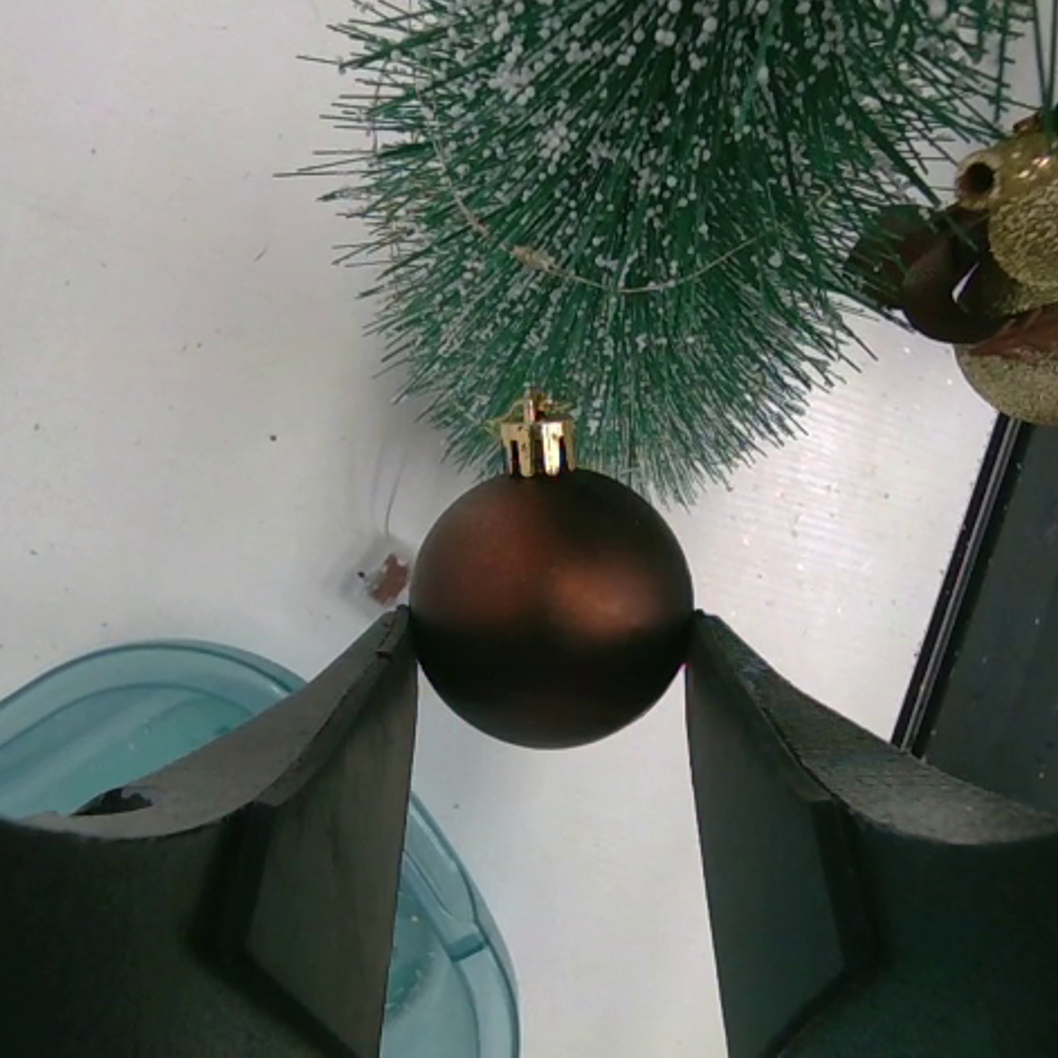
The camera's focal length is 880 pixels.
Would a ruler show the matte brown ball ornament as wider than 79 millimeters? Format: JSON -> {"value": false}
